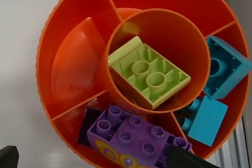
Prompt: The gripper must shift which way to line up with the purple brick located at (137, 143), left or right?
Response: Right

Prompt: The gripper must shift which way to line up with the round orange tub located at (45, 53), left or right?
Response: Left

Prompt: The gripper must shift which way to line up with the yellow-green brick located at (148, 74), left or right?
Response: Right

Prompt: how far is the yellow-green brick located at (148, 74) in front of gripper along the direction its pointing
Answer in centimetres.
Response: Approx. 5.5 centimetres

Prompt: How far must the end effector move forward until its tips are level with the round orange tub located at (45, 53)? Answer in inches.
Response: Approx. 3.0 inches

